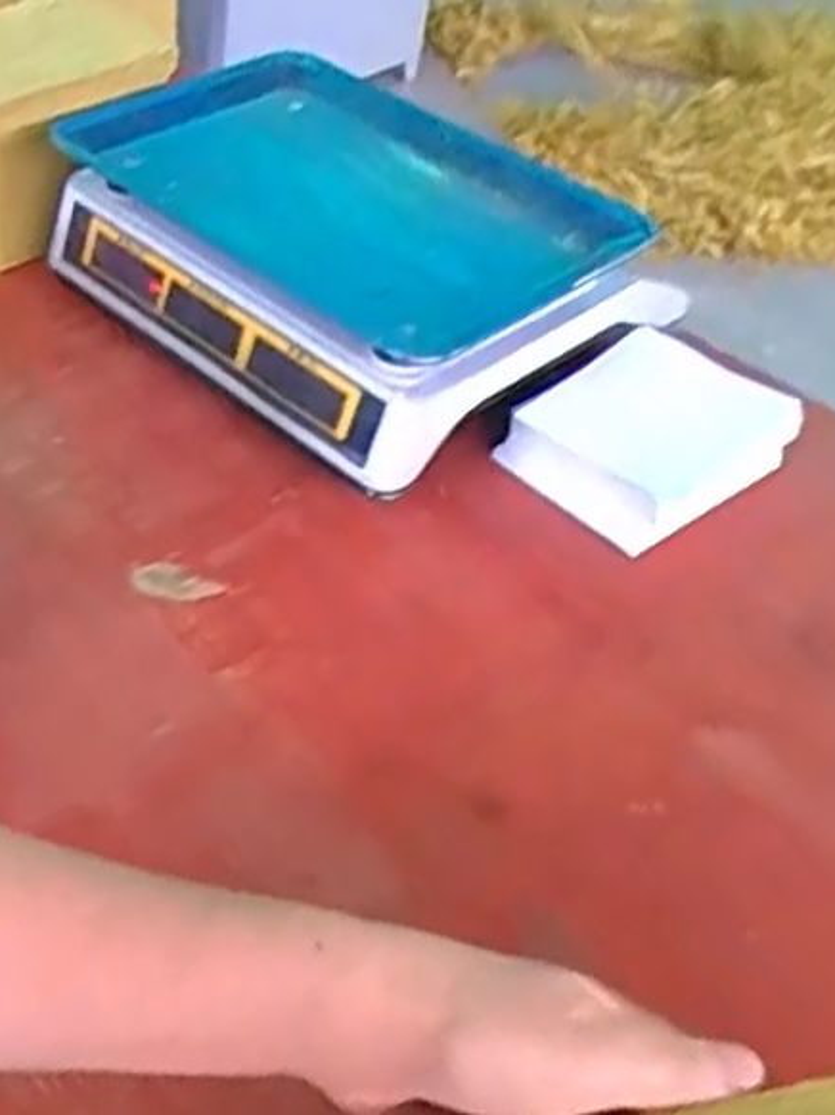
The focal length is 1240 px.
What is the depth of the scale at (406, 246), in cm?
82.8
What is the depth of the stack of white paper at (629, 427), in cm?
76.0
